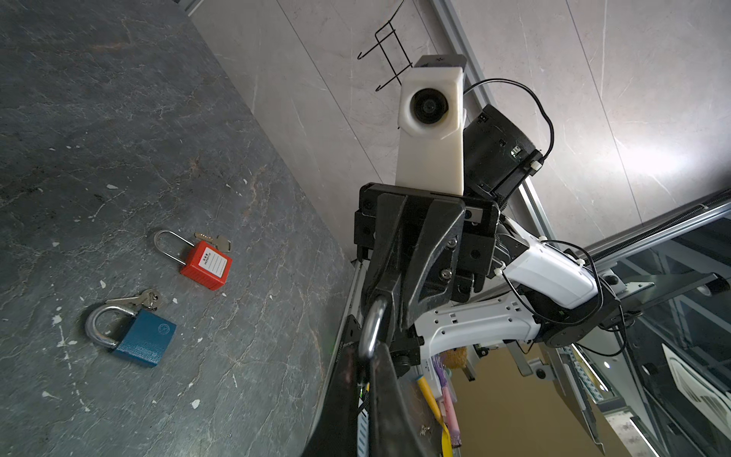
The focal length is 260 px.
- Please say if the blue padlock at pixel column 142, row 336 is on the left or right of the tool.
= left
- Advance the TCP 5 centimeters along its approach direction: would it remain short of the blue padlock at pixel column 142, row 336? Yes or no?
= Yes
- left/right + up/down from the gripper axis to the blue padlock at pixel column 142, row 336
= Left: 19.4 centimeters, down: 10.1 centimeters
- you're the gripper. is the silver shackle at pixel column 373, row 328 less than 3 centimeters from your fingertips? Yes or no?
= Yes
